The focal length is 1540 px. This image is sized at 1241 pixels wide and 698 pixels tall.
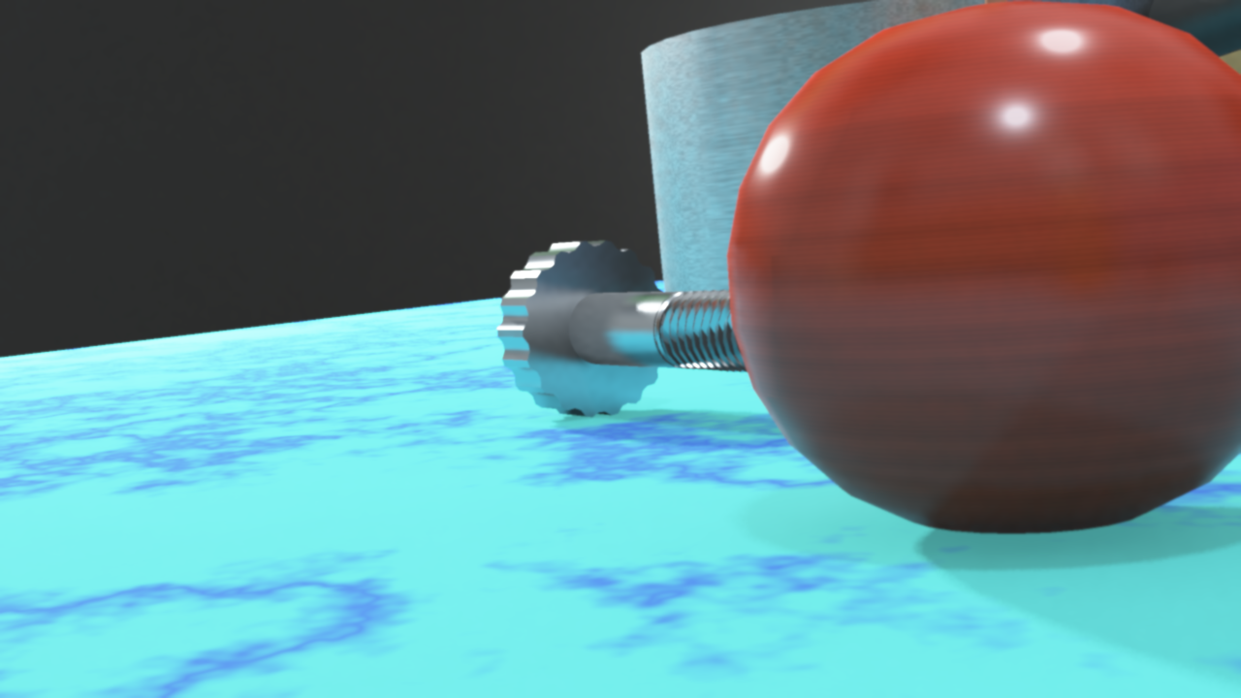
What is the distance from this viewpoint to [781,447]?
0.268 m

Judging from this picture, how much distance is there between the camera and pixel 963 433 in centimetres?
15.9

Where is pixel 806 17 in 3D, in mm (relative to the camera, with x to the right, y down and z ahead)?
(49, -88, 407)

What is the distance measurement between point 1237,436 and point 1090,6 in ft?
0.162

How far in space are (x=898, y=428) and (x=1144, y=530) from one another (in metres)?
0.038

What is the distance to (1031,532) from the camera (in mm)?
172

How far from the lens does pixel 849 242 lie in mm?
160

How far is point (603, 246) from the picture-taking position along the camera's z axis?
333mm

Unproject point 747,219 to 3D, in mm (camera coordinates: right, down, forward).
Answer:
(15, -15, 177)

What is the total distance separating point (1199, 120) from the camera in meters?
0.156

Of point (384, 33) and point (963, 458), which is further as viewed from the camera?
point (384, 33)

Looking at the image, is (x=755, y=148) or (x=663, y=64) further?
(x=663, y=64)

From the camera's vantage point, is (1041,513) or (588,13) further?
(588,13)

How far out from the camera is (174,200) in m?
3.564

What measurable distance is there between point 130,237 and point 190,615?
3625 mm

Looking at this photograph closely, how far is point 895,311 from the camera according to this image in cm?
15.7

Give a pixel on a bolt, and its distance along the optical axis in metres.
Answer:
(606, 329), 0.316 metres

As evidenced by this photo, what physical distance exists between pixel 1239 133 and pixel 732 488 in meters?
0.096
